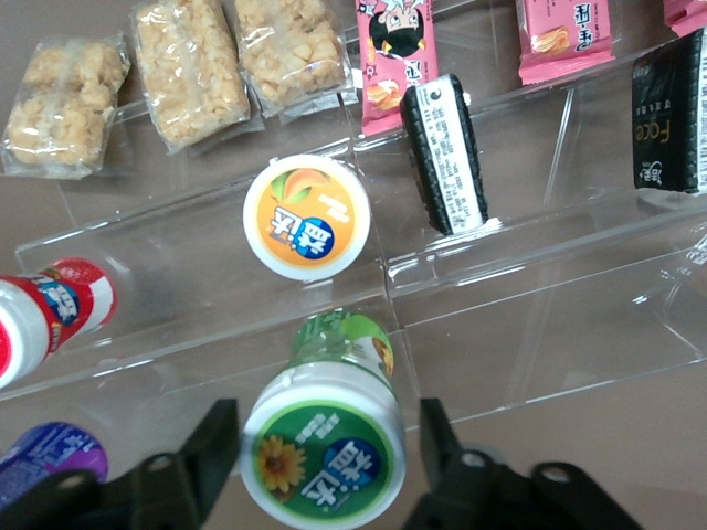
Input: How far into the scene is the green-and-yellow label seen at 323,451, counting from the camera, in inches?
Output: 5.2 inches
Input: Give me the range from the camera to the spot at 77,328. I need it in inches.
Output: 9.5 inches
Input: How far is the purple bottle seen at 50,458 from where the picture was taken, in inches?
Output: 8.1 inches
